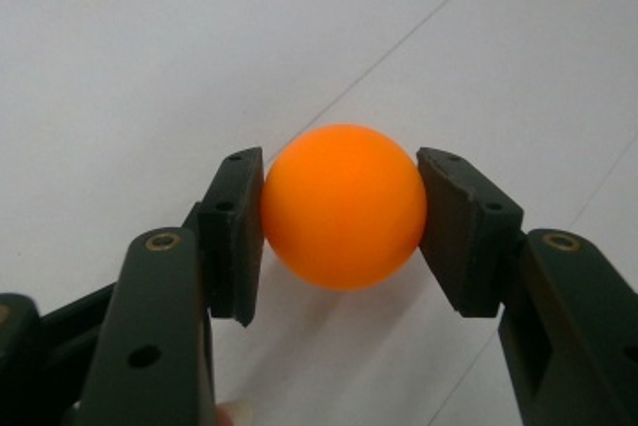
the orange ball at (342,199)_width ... 1.6 inches
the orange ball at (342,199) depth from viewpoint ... 3.4 inches
